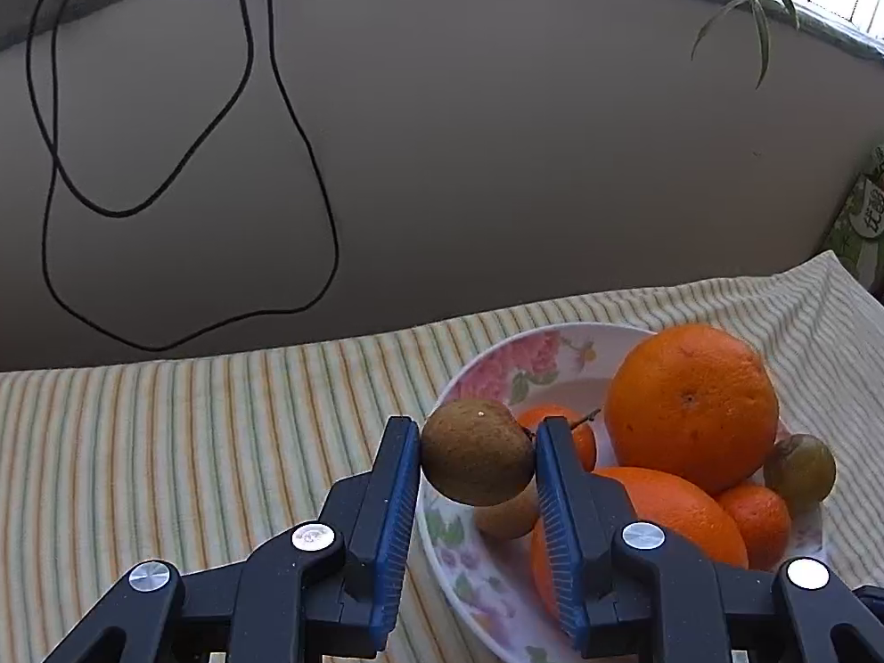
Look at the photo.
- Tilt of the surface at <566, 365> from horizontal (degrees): 34
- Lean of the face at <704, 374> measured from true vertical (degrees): 59
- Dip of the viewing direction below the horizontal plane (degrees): 46
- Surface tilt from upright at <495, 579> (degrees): 59
